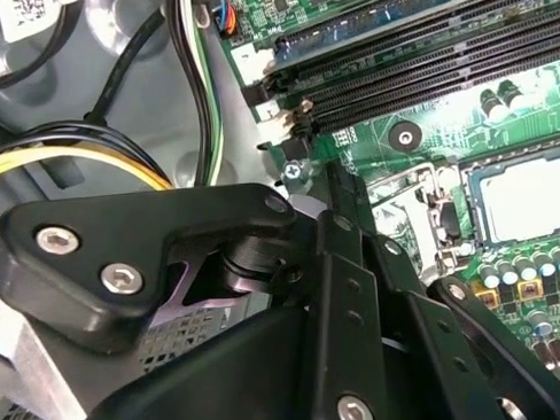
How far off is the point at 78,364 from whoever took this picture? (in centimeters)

~6.9 cm

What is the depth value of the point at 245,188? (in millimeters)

~114 mm

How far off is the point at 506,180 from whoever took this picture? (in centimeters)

~16.3 cm

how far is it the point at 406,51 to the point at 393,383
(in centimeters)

~11.1 cm

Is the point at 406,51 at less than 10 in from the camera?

yes

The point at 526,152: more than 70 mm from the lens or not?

yes

